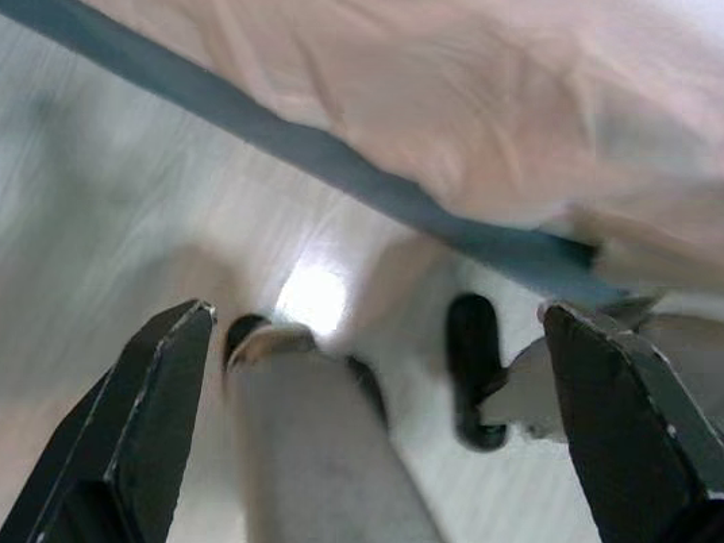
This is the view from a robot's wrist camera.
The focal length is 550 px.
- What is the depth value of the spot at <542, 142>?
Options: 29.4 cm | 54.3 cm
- 29.4 cm
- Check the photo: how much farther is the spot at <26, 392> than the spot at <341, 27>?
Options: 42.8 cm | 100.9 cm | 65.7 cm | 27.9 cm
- 27.9 cm
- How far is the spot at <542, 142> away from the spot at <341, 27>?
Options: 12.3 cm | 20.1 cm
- 12.3 cm
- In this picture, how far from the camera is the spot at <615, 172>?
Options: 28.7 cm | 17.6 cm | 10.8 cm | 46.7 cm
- 28.7 cm
